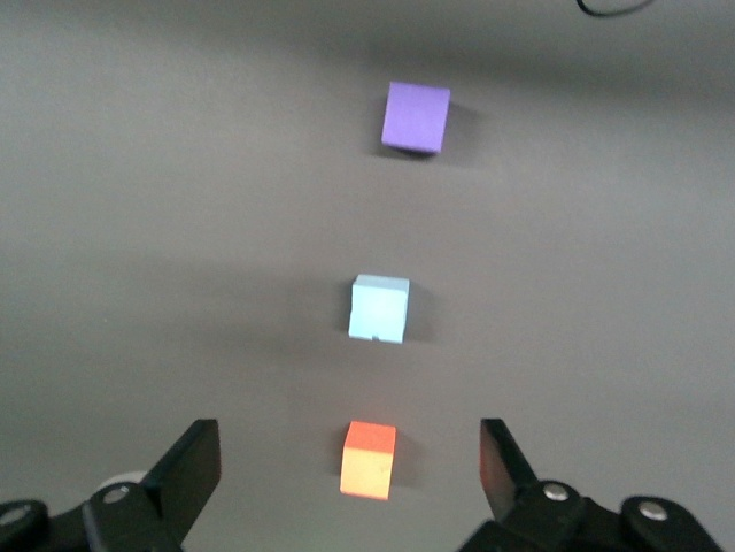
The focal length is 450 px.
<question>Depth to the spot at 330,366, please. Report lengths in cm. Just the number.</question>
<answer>57.3</answer>
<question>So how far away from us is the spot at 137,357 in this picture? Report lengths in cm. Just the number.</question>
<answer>60.0</answer>
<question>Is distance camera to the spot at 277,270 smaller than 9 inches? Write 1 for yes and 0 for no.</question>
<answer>0</answer>
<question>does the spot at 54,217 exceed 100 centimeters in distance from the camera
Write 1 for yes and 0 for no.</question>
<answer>0</answer>
